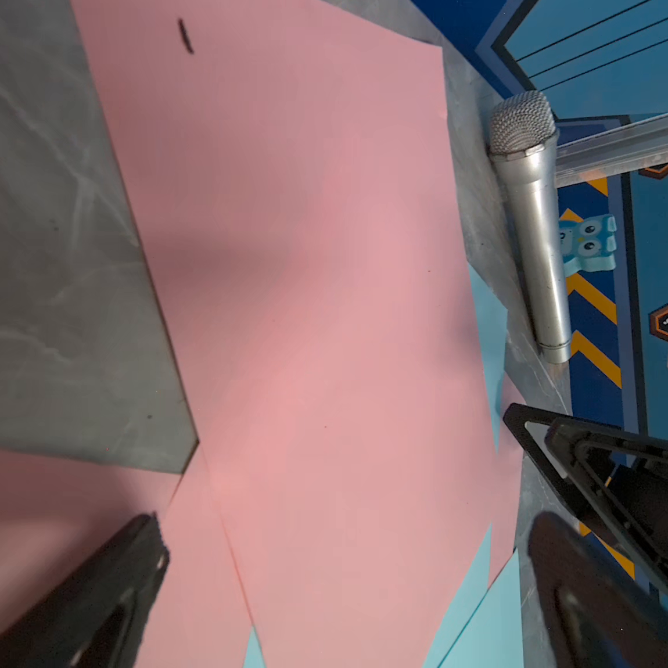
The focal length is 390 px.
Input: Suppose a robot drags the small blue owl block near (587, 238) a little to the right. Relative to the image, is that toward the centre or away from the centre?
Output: away from the centre
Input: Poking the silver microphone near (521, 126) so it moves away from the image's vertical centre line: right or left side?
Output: left
